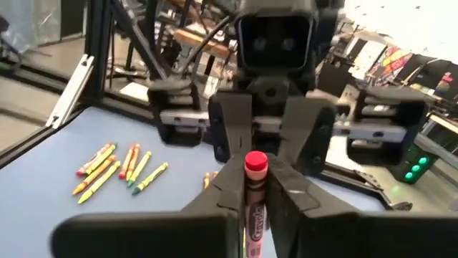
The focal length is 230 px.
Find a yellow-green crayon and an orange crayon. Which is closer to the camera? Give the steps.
Yellow-green crayon: at (156, 173), depth: about 38.7 cm
Orange crayon: at (91, 178), depth: about 33.4 cm
Depths: 33.4 < 38.7
Answer: orange crayon
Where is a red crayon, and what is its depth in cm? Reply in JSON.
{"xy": [256, 162], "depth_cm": 8.9}
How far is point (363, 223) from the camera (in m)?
0.036
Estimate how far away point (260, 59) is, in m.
0.165
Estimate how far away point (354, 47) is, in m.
4.786
